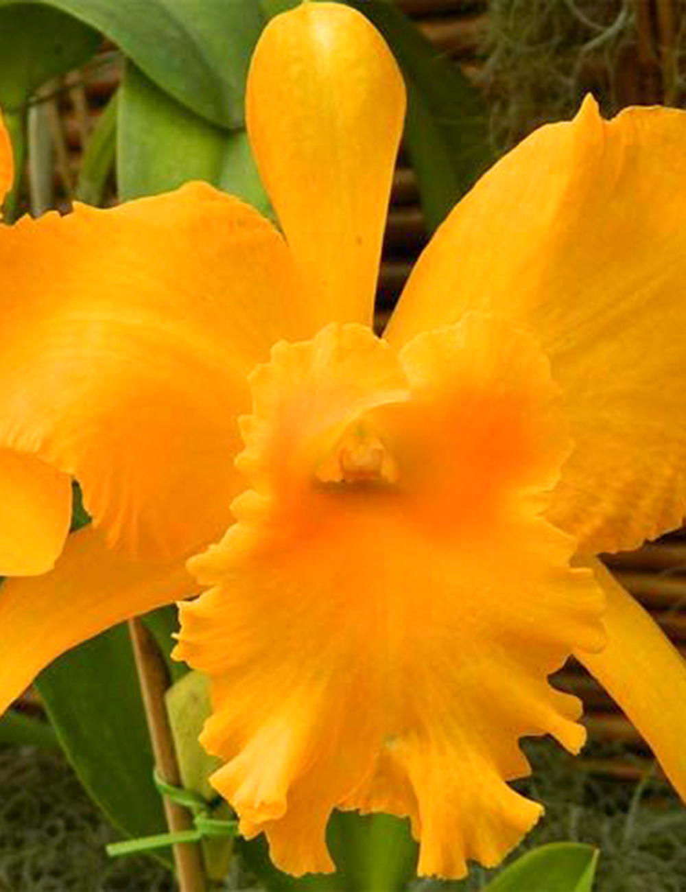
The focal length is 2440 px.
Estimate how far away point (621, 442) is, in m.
0.378
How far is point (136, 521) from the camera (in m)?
0.367
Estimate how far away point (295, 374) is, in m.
0.360
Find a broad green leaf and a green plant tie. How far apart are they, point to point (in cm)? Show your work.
Broad green leaf: at (106, 730), depth ≈ 48.3 cm
Green plant tie: at (180, 836), depth ≈ 44.2 cm
Difference in the image plane ≈ 2.3 cm
Depth difference = 48.3 − 44.2 = 4.1 cm
Distance = √(difference in the image plane² + depth difference²) = √(2.3² + 4.1²) = 4.7 cm
